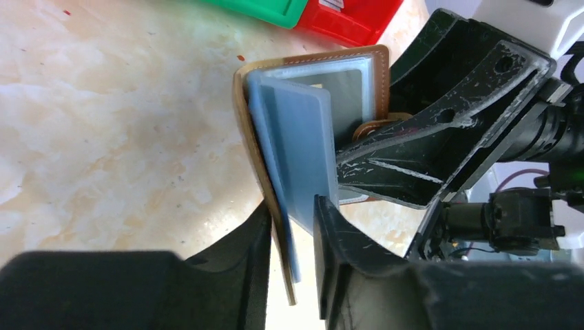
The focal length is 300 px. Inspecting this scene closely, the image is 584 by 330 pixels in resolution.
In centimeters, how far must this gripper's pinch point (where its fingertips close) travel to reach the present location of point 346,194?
5.0

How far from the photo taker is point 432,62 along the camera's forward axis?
17.6 centimetres

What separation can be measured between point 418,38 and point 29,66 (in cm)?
22.5

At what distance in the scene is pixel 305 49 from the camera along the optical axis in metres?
0.319

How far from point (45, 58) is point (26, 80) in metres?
0.017

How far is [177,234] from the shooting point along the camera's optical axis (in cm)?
20.9

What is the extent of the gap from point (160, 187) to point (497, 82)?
206 millimetres

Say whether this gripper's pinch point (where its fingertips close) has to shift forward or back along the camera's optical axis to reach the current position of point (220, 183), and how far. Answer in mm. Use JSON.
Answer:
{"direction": "forward", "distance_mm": 86}

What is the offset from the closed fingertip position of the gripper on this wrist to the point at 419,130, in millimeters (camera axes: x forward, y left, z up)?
(4, -63, 37)

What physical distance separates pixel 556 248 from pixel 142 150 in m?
0.474

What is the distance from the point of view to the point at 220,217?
0.233 metres

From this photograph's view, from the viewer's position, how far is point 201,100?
232 mm

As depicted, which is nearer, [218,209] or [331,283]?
[331,283]

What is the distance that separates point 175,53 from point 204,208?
0.387 feet

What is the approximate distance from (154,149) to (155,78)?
2.03 inches

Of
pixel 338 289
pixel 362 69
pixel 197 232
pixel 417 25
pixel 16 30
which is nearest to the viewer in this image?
pixel 338 289

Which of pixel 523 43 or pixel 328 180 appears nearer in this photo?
pixel 328 180

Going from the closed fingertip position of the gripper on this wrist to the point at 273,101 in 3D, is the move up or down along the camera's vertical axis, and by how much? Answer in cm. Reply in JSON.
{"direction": "up", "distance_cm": 4.3}

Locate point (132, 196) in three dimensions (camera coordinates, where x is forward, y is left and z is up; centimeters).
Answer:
(19.2, 10.7, -2.1)

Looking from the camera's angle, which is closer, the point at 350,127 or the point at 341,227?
the point at 341,227

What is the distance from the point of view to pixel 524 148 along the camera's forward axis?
18.7 cm

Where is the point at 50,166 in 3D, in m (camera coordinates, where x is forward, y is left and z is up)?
(0.166, 0.139, -0.001)

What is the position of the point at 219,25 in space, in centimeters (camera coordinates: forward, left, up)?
(25.0, 6.6, 11.8)

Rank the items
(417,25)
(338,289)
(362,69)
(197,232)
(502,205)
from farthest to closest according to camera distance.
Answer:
(417,25) → (502,205) → (197,232) → (362,69) → (338,289)

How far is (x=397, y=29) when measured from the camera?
46.9 centimetres

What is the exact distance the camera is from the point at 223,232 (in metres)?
0.233

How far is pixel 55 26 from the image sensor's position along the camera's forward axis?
174mm
